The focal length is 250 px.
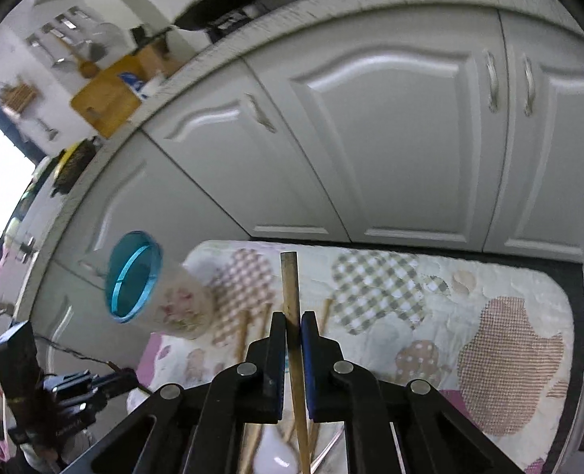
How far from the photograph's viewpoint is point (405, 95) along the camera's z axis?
0.340 metres

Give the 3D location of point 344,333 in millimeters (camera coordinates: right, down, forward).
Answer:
(54, 98, 235)

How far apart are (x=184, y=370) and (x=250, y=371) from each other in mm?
305

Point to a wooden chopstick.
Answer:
(290, 281)

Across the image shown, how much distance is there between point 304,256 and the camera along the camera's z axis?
0.312 meters

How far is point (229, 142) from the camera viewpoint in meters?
0.593

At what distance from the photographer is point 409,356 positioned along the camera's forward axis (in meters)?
0.191

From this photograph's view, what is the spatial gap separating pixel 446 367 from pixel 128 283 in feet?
1.338

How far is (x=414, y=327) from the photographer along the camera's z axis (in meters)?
0.204

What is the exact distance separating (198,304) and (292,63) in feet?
1.378

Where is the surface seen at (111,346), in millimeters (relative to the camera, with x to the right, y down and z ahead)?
(-545, 318, 544)

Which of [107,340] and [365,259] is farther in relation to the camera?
[107,340]

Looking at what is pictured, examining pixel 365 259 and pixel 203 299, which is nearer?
pixel 365 259

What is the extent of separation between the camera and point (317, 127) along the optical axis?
0.476 m

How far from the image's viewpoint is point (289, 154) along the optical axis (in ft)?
1.888

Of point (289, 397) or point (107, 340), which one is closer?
point (289, 397)

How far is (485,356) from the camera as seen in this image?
152mm

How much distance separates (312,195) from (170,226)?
473 millimetres
